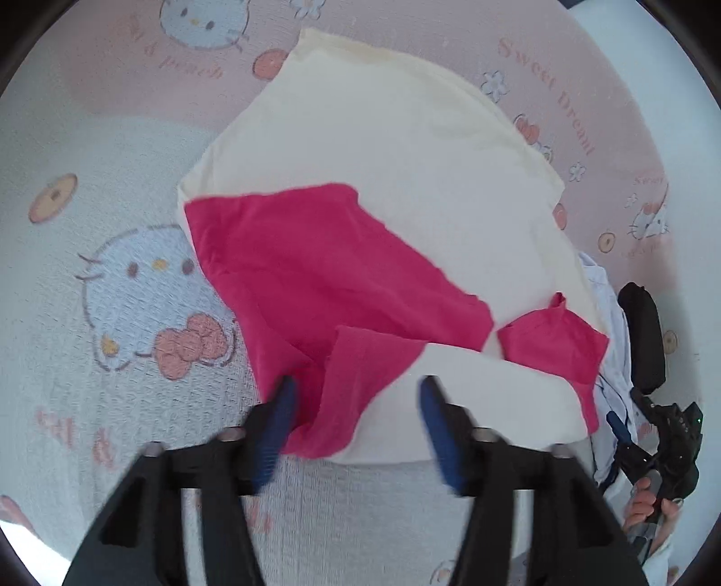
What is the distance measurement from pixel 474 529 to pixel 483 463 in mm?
25

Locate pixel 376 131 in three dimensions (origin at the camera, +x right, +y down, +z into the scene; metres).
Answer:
(0.019, -0.177, 0.247)

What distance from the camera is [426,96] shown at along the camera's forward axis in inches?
11.48

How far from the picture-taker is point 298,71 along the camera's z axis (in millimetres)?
234

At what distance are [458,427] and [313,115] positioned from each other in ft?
0.920

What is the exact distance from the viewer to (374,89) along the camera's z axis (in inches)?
10.42

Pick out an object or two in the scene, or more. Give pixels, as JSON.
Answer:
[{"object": "folded cream-and-pink cotton shirt", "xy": [316, 271]}]

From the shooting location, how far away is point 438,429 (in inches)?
3.32

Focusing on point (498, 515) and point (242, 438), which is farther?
point (242, 438)

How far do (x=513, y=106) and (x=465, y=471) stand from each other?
1.745 feet

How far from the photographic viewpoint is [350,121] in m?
0.239

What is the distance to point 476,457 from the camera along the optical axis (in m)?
0.066

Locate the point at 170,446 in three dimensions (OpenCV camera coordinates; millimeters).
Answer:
(-120, 92, 132)

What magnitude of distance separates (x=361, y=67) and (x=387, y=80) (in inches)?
1.57

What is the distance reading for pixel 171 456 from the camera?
0.062 meters

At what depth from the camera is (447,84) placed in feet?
0.982
